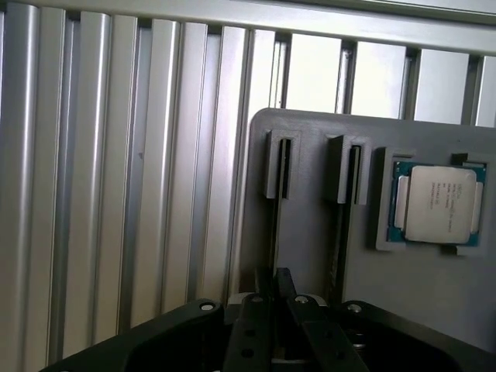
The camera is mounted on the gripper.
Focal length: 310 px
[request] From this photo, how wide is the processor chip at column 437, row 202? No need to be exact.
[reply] about 5 centimetres
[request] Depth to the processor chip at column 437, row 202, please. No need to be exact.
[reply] about 16 centimetres
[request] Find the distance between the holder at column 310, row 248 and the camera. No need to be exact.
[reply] about 18 centimetres
